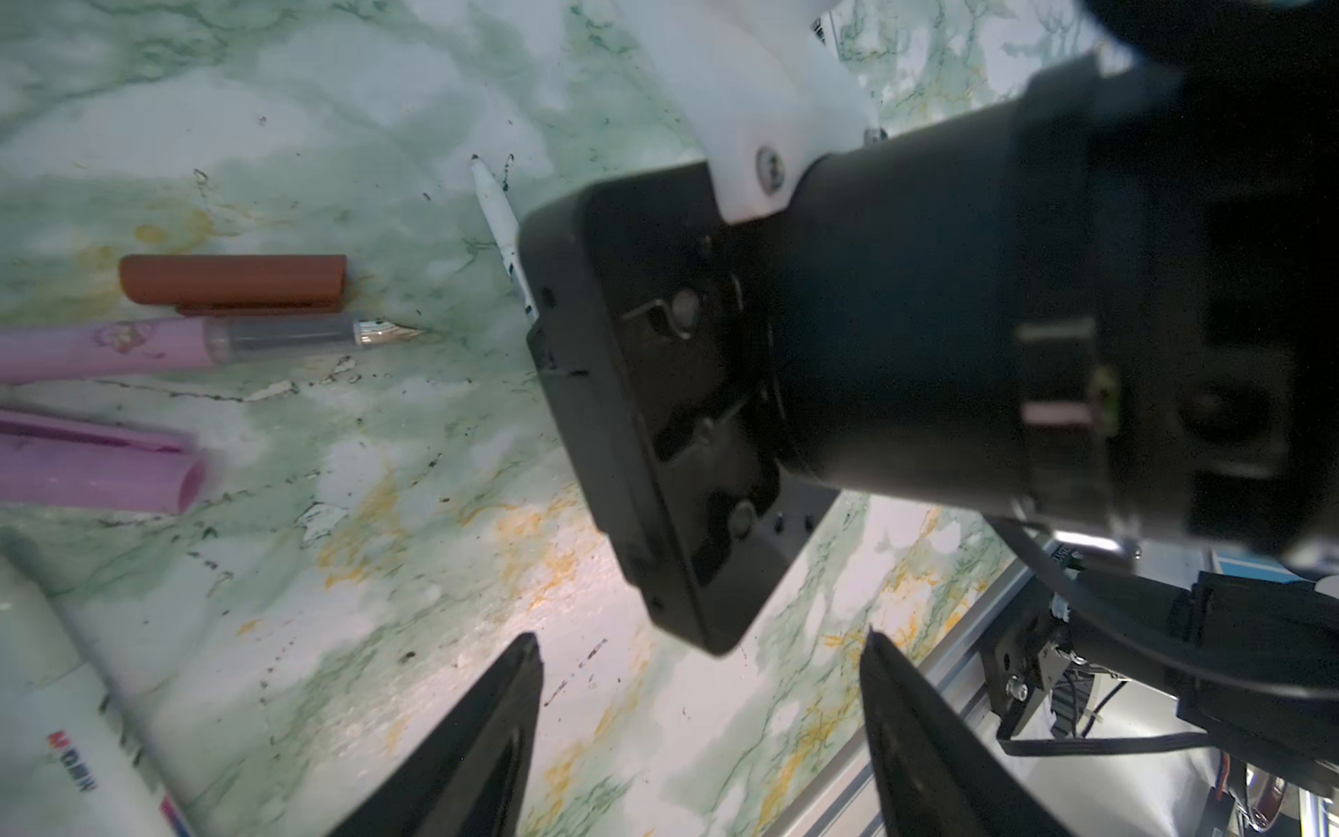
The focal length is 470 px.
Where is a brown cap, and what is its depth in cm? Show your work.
Pixel: (231, 280)
Endpoints: (232, 254), (232, 315)
Size in the image = 315 − 254 = 61 px
Real size ≈ 1.5 cm
Distance = focal length × real size ÷ size in the image = 470 × 1.5 ÷ 61 = 11.6 cm
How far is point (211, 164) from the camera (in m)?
0.120
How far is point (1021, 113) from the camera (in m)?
0.054
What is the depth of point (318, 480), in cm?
13.2
